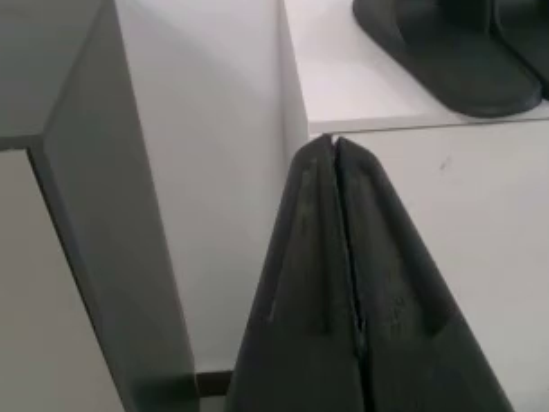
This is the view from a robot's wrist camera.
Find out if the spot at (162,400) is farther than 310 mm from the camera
Yes.
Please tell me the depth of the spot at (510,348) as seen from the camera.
496 mm.
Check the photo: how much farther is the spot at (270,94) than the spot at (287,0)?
129 mm.
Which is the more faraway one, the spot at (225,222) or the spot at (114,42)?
The spot at (225,222).
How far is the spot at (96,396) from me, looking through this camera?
498 mm.
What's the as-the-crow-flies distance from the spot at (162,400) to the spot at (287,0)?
423 mm.
